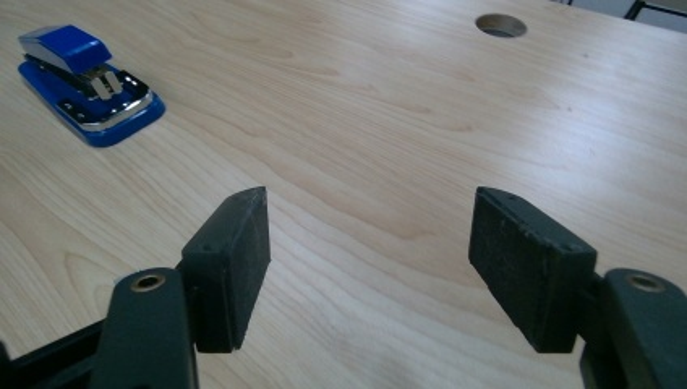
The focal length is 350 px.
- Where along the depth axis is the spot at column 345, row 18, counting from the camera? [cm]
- 35.3 centimeters.
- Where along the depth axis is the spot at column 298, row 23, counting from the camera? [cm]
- 34.7 centimeters.
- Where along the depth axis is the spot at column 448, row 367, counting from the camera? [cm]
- 15.3 centimeters.
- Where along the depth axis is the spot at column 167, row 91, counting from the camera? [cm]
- 28.0 centimeters.
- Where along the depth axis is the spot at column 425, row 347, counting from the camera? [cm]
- 15.8 centimeters.
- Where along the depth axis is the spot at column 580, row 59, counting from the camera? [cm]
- 30.6 centimeters.
